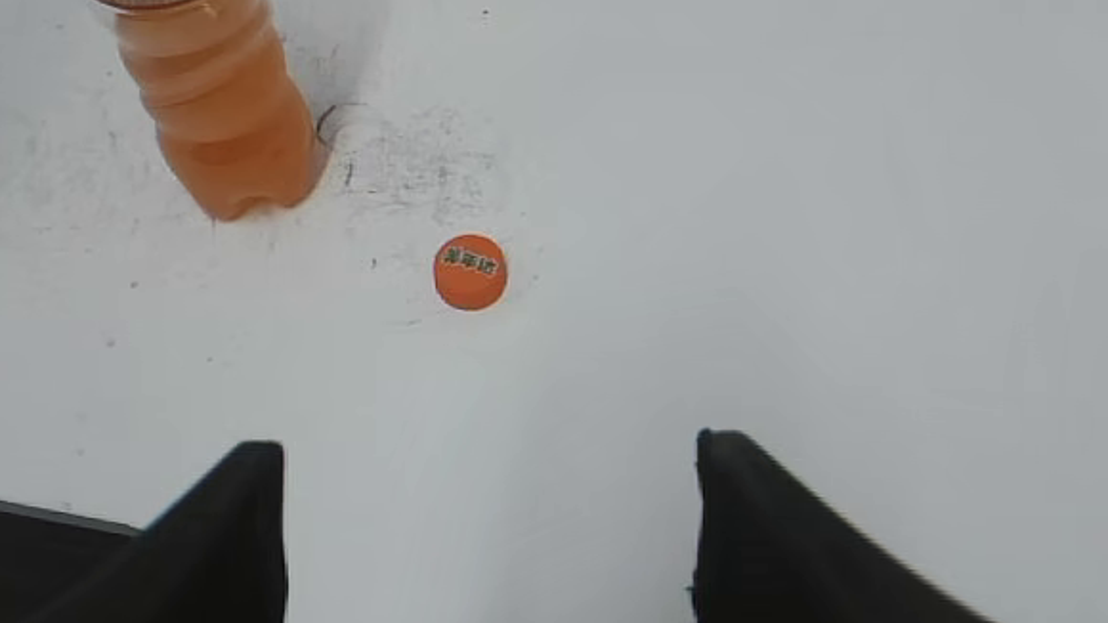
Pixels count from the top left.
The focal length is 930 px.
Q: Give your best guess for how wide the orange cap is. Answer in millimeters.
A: 28
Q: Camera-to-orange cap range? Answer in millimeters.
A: 361
